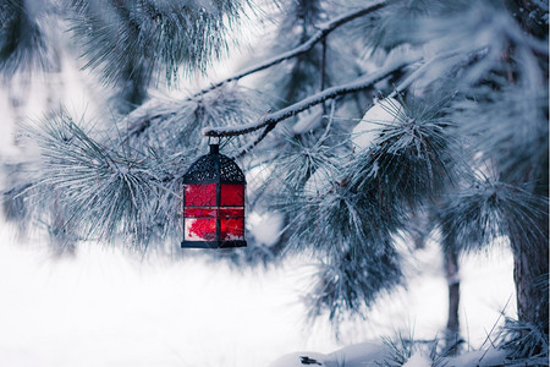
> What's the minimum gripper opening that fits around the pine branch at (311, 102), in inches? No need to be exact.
1 in
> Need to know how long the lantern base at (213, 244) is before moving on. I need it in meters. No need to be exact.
0.13 m
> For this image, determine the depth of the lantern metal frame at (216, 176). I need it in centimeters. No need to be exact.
175 cm
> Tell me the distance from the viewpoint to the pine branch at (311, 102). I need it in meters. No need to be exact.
2.00 m
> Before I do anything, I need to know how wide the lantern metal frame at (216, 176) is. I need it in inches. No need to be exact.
5 in
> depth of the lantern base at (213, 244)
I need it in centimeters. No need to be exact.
174 cm
